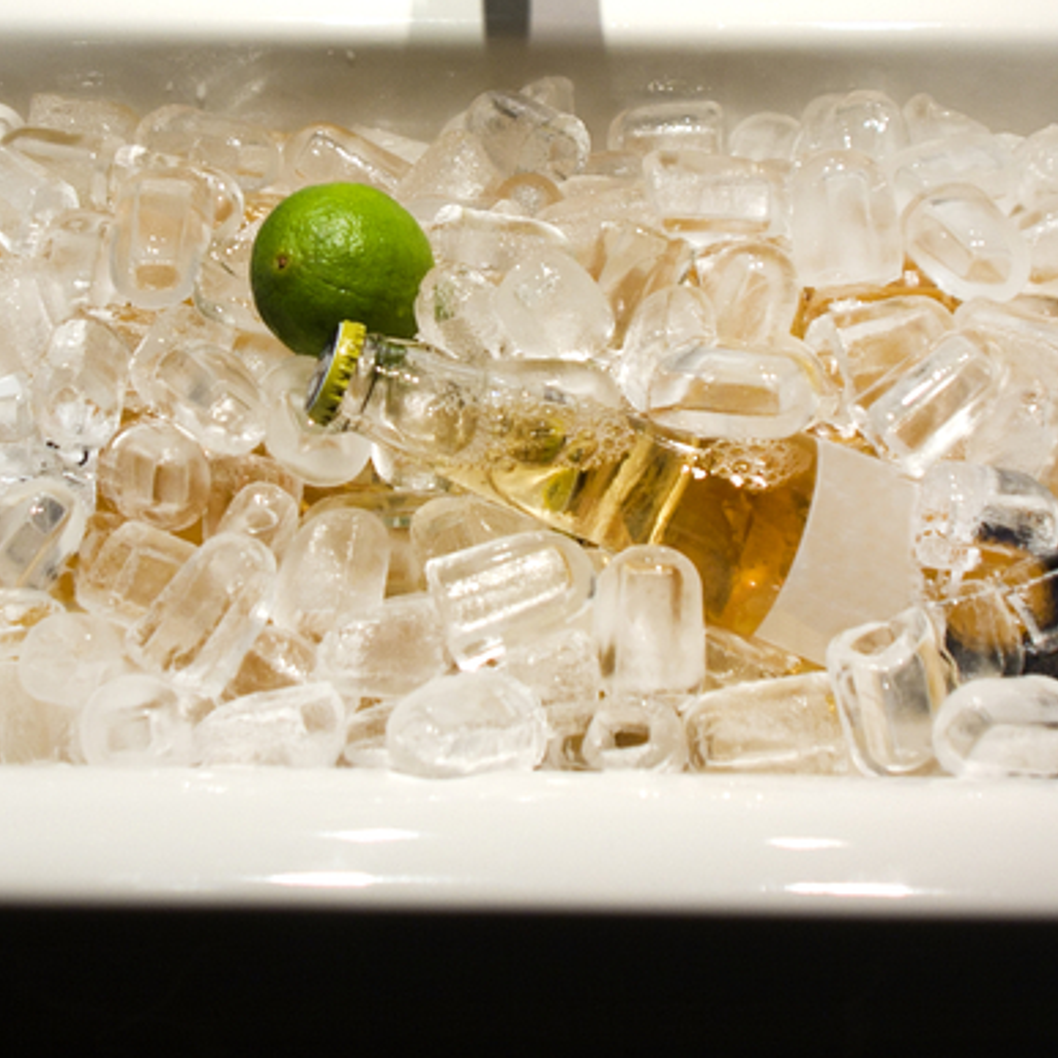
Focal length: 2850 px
How far back from the lens is the green lime?
A: 375 mm
B: 752 mm
Answer: B
How far off is the amber beer bottle located at column 646, row 487 from point column 1012, row 550?
A: 95 mm
B: 181 mm
Answer: A
What's the depth of the amber beer bottle located at column 646, row 487 in this frame?
A: 743 mm
B: 2022 mm
C: 1226 mm
Answer: A
Point column 1029, row 632 and the green lime located at column 337, row 263: distance?
A: 202 mm
B: 298 mm
Answer: A
